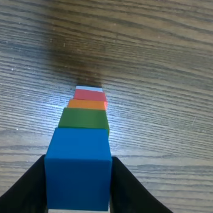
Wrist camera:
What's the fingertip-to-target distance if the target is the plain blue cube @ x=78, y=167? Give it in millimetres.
About 24 millimetres.
